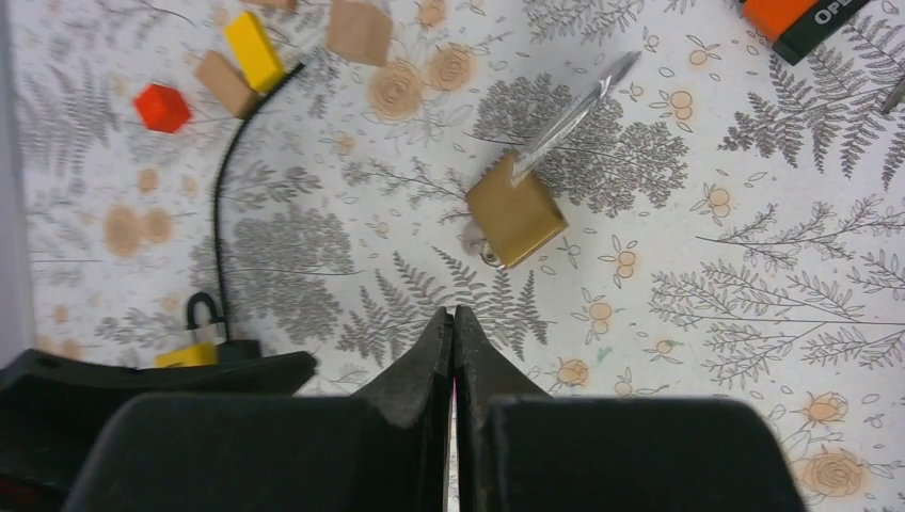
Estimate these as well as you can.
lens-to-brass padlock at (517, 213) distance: 27.3 cm
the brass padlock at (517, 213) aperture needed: 4.5 cm
